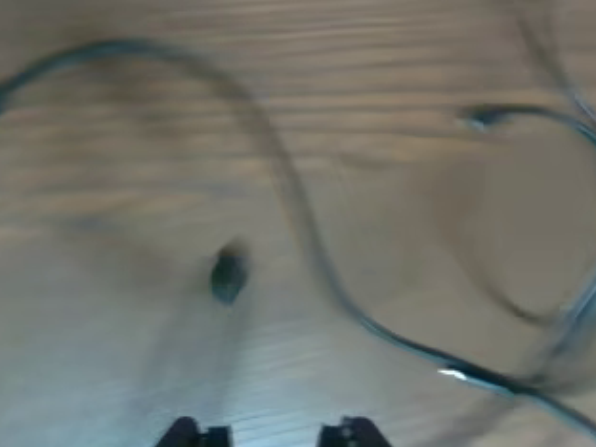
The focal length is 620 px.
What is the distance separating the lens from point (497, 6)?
1.361 feet

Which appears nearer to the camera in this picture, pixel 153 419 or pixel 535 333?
pixel 153 419

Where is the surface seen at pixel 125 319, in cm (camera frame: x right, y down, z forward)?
(-9.3, 5.2, 32.8)

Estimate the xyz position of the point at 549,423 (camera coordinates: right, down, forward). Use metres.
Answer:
(0.156, 0.125, 0.390)

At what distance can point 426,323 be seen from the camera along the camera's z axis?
14.77 inches

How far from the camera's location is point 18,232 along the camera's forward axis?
319 mm

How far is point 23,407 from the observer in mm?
310

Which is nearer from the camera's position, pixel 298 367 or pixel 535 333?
pixel 298 367

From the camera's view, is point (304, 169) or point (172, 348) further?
point (304, 169)

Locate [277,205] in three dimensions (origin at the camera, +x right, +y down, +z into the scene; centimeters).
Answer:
(-1.2, -1.0, 35.8)

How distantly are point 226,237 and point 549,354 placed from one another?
0.712ft

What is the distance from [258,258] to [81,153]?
113 millimetres

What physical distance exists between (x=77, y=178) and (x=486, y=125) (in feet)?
0.828

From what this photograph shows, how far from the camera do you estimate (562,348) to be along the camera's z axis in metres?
0.398

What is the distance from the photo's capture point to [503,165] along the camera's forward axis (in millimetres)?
402

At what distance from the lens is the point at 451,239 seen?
386 millimetres

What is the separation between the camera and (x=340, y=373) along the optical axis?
357mm

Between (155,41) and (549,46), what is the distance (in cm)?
25.9

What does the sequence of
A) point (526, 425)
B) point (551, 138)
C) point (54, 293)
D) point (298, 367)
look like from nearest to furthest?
1. point (54, 293)
2. point (298, 367)
3. point (526, 425)
4. point (551, 138)

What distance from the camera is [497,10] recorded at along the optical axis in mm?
414

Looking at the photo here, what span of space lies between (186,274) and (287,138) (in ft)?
0.323

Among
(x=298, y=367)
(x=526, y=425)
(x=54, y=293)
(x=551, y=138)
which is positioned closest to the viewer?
(x=54, y=293)

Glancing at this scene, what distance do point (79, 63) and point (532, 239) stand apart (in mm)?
294
